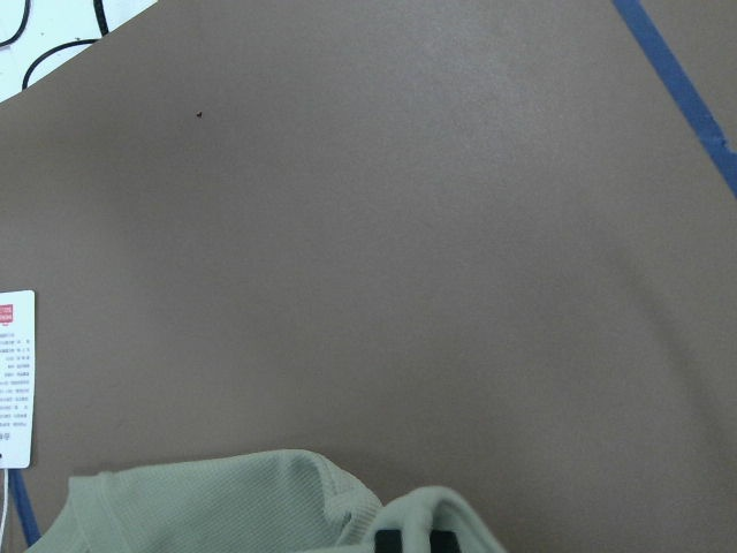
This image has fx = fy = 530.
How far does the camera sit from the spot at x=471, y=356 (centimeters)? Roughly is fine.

25 cm.

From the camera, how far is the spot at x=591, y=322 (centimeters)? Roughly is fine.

24 cm.

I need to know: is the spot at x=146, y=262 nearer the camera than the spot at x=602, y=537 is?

No.

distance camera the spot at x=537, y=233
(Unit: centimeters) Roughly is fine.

25 cm.

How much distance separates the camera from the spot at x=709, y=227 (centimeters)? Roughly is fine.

23 cm.

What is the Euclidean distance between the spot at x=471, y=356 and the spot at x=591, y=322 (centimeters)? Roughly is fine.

5 cm.

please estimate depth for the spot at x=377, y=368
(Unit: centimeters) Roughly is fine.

26 cm.

